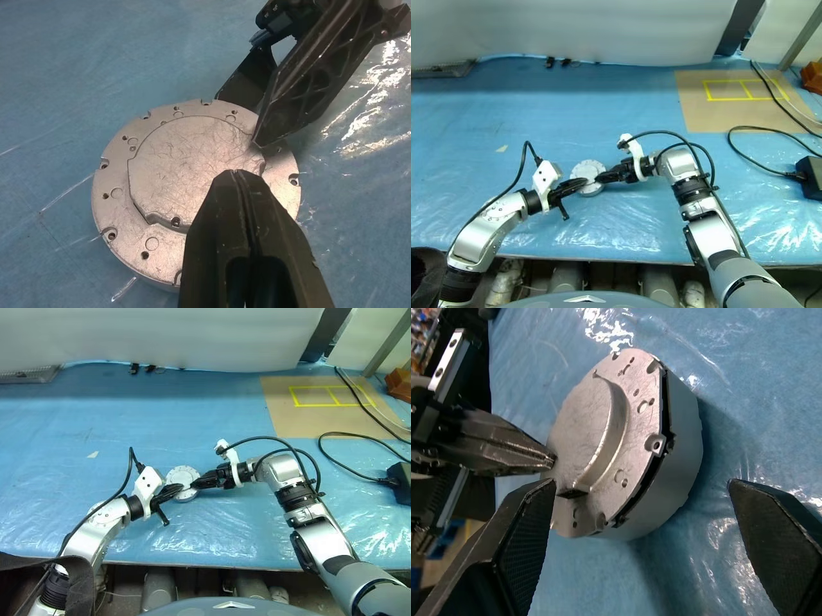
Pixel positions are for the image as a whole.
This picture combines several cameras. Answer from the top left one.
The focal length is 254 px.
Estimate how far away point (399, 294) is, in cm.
12.2
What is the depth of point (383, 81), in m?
0.218
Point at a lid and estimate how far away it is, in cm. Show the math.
Position in the image: (193, 161)
Opposite edges: (102, 235), (253, 146)
Apparent size = √((253 - 102)² + (235 - 146)²) = 175 px
Real size ≈ 7.9 cm
Depth = focal length × real size / apparent size = 254 × 7.9 / 175 = 11.5 cm
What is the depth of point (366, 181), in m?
0.160
